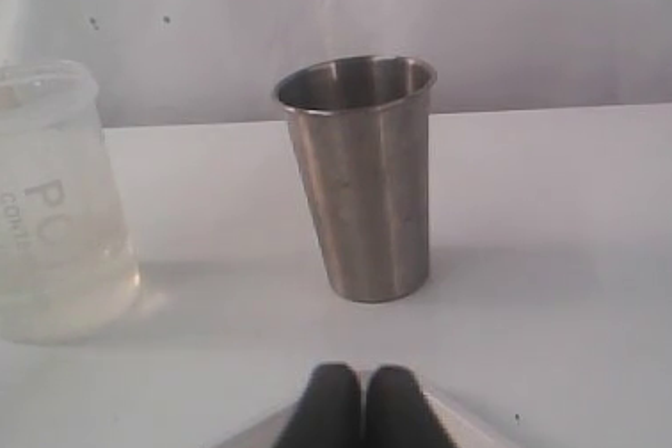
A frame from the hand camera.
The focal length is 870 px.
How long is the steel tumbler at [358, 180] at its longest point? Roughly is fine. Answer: 14 cm
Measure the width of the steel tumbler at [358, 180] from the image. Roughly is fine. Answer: 7 cm
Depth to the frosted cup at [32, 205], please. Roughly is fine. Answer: 47 cm
